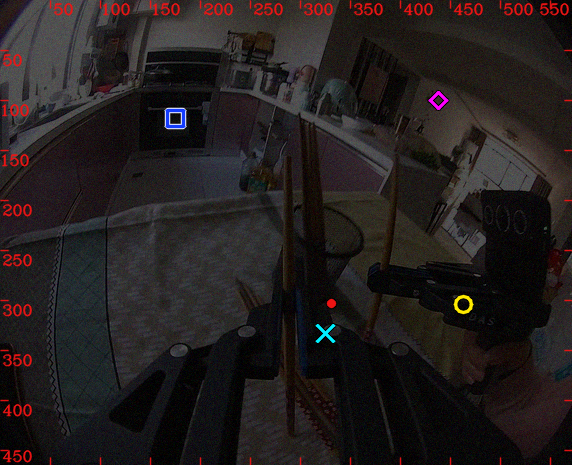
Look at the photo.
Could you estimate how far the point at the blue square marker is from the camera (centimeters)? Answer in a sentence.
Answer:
It's roughly 181.2cm from the lens.
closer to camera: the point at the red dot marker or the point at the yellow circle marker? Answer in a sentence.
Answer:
The closer one is the point at the yellow circle marker.
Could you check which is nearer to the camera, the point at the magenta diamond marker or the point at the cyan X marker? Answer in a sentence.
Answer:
The point at the cyan X marker is nearer.
